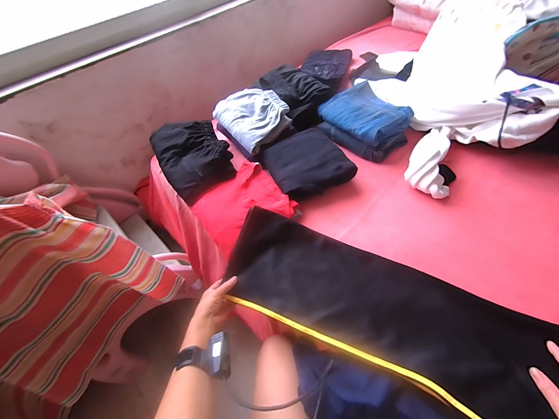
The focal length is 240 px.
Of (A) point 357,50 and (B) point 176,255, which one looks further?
(A) point 357,50

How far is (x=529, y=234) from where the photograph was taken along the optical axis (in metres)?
0.560

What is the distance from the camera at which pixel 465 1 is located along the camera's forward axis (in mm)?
827

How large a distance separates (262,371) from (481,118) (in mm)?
839

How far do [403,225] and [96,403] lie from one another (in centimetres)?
115.3

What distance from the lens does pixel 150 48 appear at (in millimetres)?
810

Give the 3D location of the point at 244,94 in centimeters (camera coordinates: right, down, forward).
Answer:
(-11.3, -36.7, 76.5)

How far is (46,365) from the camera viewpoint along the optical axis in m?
0.545

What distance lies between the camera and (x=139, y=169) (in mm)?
998

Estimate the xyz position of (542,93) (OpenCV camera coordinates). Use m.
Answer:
(0.627, -0.277, 0.570)

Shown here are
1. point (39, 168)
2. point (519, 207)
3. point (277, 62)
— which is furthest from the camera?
point (277, 62)

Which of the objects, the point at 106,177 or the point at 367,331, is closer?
the point at 367,331

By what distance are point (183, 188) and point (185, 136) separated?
0.172 meters

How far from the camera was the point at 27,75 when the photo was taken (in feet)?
2.382

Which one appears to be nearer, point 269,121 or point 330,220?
point 330,220

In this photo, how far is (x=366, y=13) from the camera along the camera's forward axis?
1320mm

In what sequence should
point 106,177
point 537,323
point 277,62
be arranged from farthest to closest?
1. point 277,62
2. point 106,177
3. point 537,323

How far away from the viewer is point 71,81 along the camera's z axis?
0.719 metres

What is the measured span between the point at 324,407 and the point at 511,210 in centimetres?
63.9

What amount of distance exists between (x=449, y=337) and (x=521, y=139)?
0.544 meters

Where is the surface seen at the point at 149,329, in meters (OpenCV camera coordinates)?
(-0.617, 0.572, 1.137)

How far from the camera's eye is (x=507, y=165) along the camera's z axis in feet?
2.187

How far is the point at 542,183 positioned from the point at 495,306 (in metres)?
0.413
